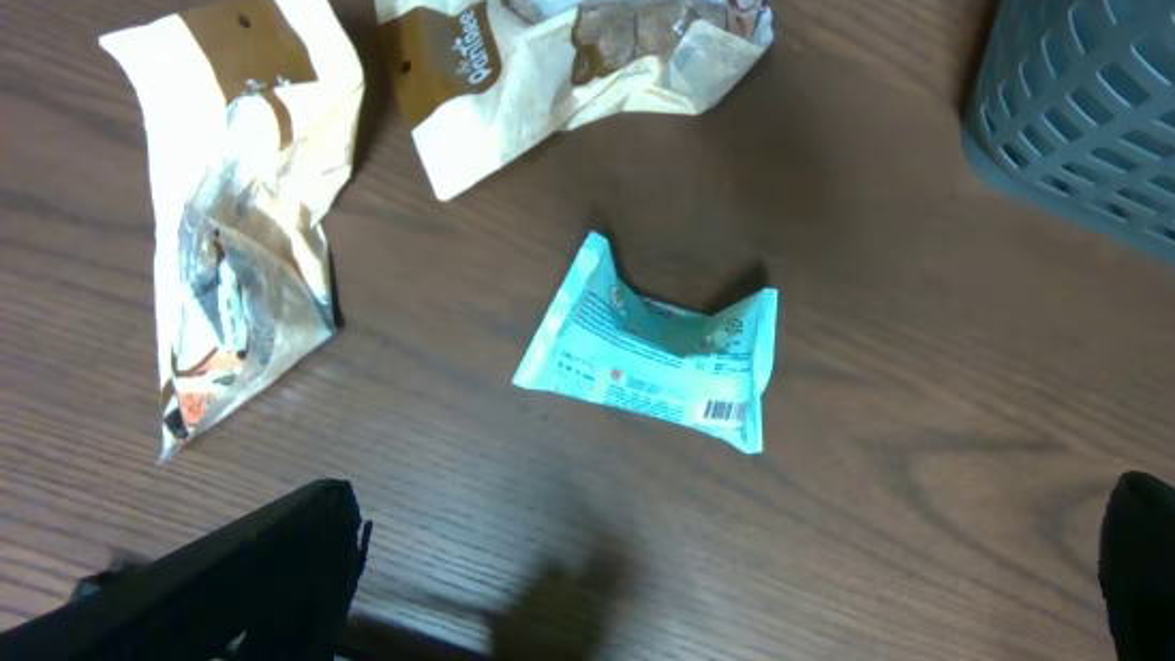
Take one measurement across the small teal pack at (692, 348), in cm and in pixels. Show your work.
True span ~ 11.7 cm
Edges: (548, 306), (772, 372)
Span in the image = sqrt((772 - 548)**2 + (372 - 306)**2) = 234 px
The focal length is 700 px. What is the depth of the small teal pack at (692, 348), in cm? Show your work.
Depth = focal length * true span / span in the image = 700 * 11.7 / 234 = 35.0 cm
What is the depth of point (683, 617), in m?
0.348
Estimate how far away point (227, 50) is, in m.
0.329
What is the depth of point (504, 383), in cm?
36.0
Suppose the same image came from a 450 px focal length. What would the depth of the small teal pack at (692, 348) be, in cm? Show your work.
Depth = focal length * true span / span in the image = 450 * 11.7 / 234 = 22.5 cm
